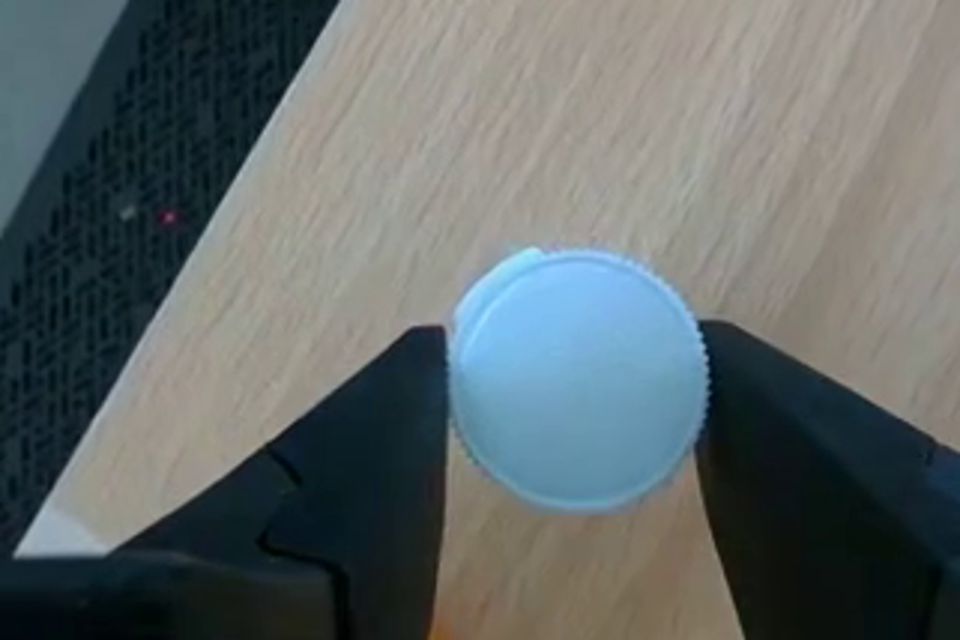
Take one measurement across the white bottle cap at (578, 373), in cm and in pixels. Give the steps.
Physical span ~ 2.6 cm
Opposite edges: (578, 249), (578, 512)
Span in the image = 512 - 249 = 263 px
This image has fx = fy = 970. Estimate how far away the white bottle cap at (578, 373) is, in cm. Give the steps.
Depth = focal length * physical span / span in the image = 970 * 2.6 / 263 = 9.6 cm
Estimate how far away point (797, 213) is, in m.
0.159
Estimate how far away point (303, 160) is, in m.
0.172
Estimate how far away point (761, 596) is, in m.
0.086
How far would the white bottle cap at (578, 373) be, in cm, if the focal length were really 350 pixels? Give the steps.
Depth = focal length * physical span / span in the image = 350 * 2.6 / 263 = 3.5 cm
